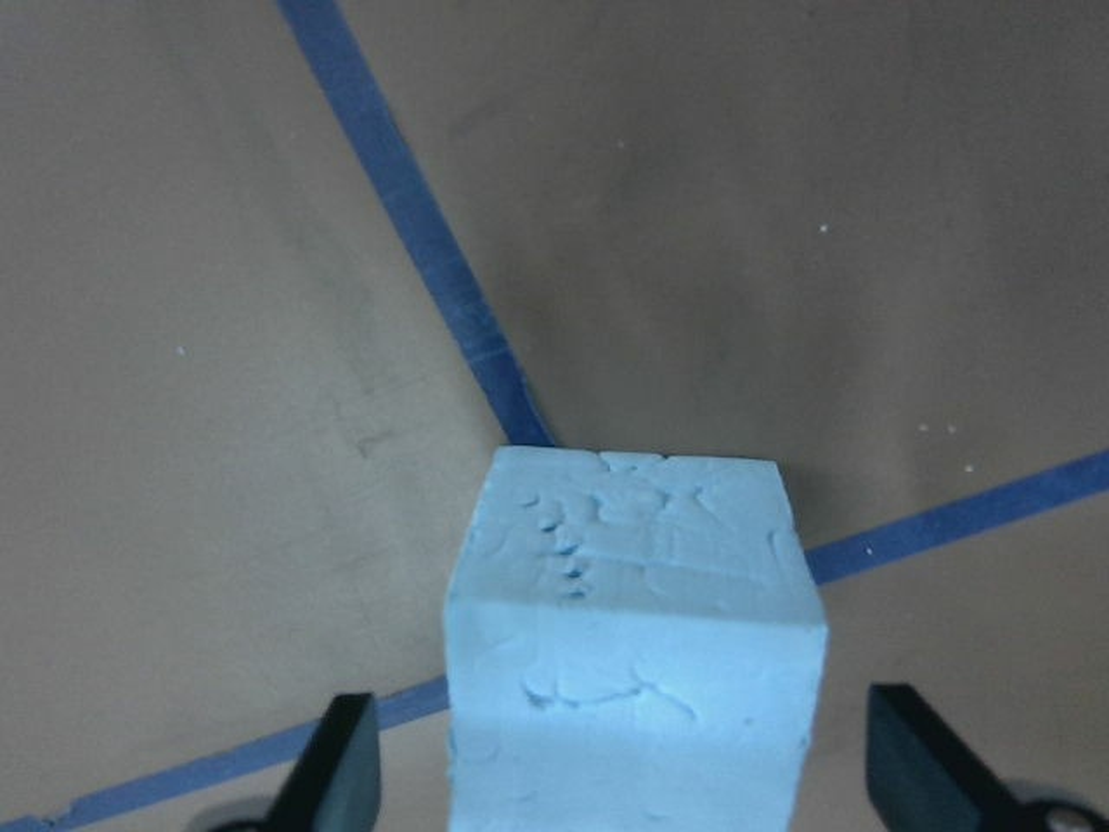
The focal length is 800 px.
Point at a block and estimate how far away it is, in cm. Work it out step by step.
Position in the image: (633, 616)
Edges: (446, 639), (825, 639)
Size in the image = 825 - 446 = 379 px
Real size: about 5.8 cm
Distance from the camera = focal length * real size / size in the image = 800 * 5.8 / 379 = 12.2 cm
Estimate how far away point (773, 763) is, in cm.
12.9
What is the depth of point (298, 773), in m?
0.116
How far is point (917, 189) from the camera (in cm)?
14.8
